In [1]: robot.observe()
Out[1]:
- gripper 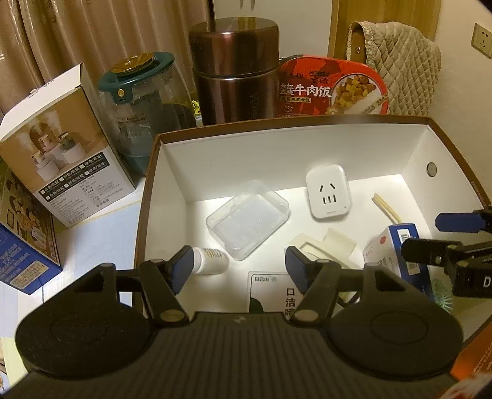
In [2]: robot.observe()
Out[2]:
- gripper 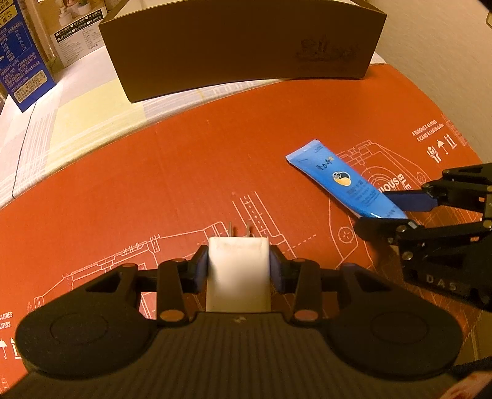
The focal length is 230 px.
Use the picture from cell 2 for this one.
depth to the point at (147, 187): 197 mm
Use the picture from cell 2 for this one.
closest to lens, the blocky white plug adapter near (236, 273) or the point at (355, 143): the blocky white plug adapter near (236, 273)
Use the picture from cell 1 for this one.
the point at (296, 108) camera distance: 339 mm
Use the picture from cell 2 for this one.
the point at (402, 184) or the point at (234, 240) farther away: the point at (402, 184)
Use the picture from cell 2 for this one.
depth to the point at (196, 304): 147 mm
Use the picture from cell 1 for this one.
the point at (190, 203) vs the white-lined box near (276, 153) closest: the white-lined box near (276, 153)
